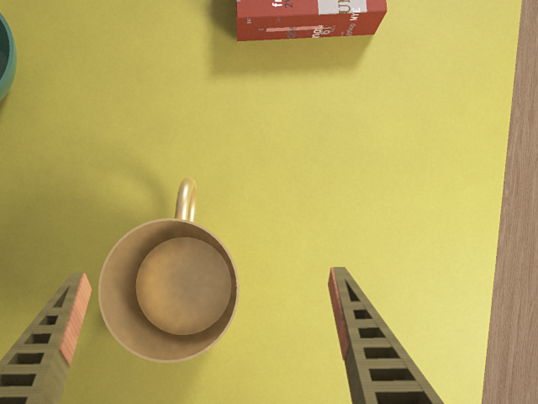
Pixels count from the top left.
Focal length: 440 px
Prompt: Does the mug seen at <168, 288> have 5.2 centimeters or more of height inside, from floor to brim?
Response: yes

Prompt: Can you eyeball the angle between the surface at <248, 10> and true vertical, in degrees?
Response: 90°

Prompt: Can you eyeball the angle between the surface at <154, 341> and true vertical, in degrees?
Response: 5°

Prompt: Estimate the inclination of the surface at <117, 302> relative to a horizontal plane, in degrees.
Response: 86°

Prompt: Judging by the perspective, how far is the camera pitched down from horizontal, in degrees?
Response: 80°

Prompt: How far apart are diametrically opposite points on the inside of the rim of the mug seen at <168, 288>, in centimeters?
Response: 9.4 centimeters

